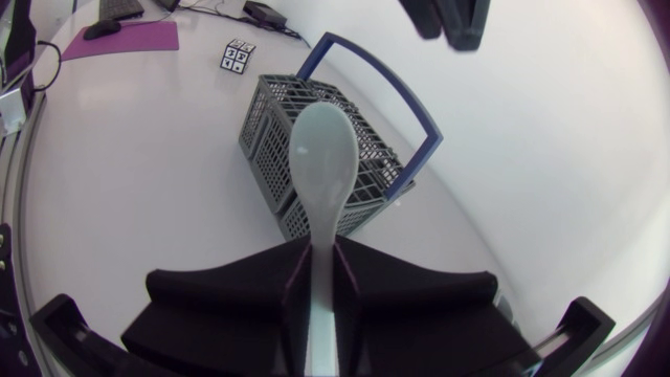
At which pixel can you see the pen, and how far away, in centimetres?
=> I can't tell, because I don't see any pen.
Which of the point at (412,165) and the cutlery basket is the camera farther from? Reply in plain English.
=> Looks like the cutlery basket.
